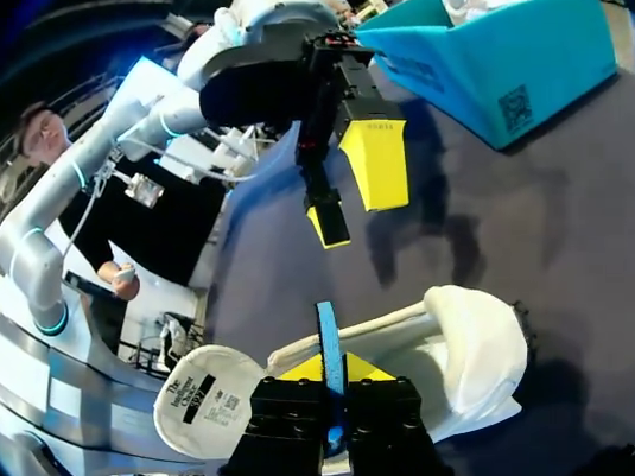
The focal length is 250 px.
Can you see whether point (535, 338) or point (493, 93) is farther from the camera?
The more distant is point (493, 93).
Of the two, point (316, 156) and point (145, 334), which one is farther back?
Point (145, 334).
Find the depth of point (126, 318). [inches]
I'd estimate 79.6 in.
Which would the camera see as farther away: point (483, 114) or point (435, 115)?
The farther one is point (435, 115).
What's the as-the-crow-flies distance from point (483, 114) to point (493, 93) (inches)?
Approximately 1.1 in.
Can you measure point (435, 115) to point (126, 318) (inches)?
About 118.5 in, straight-line.
